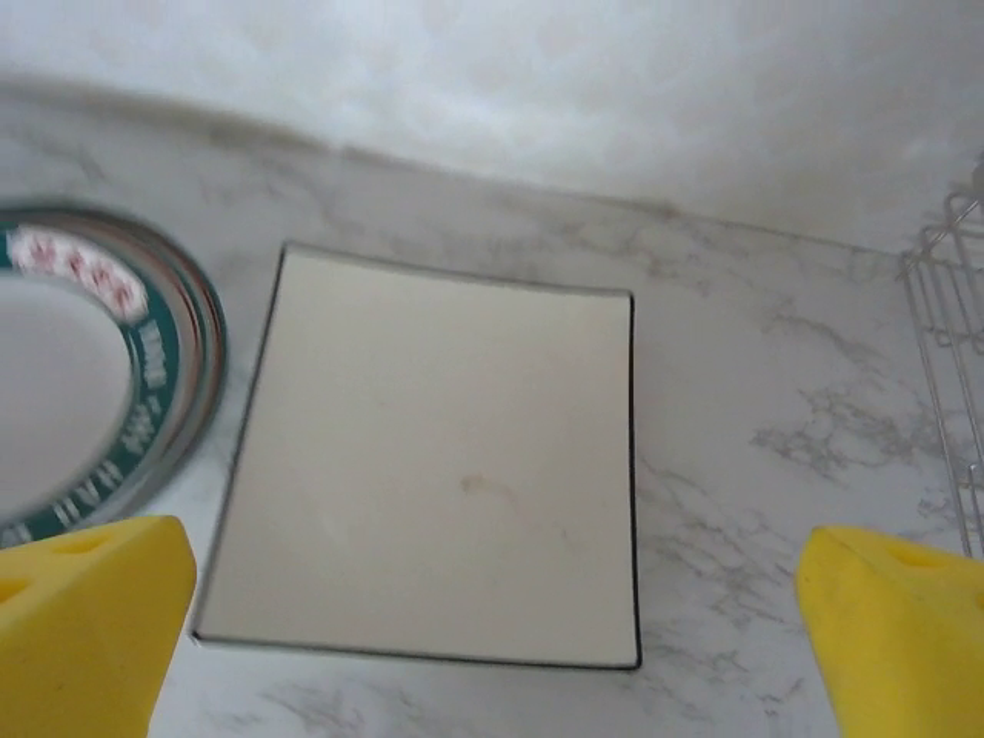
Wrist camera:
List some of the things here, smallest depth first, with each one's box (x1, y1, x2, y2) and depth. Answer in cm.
1. green rimmed plate: [0, 204, 226, 546], 30.3 cm
2. white square board: [194, 246, 641, 669], 34.0 cm
3. metal wire rack: [901, 160, 984, 557], 45.1 cm

